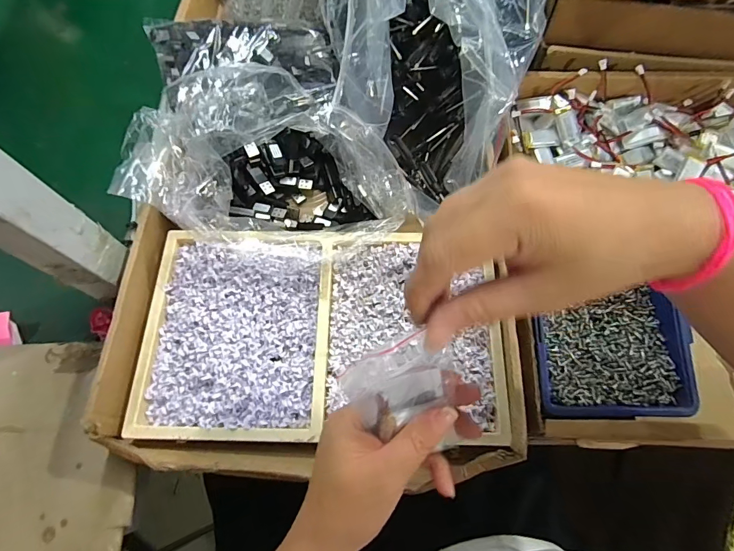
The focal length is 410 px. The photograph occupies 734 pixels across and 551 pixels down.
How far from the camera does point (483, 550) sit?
1.263ft

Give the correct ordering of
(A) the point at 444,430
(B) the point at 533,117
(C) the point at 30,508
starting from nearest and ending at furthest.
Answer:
(A) the point at 444,430, (C) the point at 30,508, (B) the point at 533,117

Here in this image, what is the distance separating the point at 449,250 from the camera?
165 millimetres

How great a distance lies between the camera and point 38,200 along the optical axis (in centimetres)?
28.6

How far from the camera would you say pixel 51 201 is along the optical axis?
0.297 metres

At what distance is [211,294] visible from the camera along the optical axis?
1.253 feet

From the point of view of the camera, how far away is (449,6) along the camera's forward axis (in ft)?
1.176

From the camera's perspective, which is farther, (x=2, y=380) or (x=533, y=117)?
(x=533, y=117)

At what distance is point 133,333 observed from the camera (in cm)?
37.1

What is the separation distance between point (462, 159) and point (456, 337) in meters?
0.184

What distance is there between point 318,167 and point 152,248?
0.190m

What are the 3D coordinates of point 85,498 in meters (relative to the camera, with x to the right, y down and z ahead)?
(-0.244, 0.194, 0.352)

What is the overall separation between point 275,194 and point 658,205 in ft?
1.203

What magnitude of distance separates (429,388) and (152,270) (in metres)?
0.301

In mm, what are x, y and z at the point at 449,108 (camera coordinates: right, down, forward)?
(88, -179, 436)

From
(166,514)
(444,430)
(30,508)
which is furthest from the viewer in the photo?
(166,514)

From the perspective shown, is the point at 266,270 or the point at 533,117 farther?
the point at 533,117

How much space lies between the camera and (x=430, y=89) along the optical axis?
45.1 cm

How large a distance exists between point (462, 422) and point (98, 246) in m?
0.324

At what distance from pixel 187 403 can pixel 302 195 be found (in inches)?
9.49

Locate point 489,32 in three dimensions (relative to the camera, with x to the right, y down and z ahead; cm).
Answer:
(10.8, -21.5, 35.8)

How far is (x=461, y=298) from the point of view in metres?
0.176

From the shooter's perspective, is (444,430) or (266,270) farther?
(266,270)
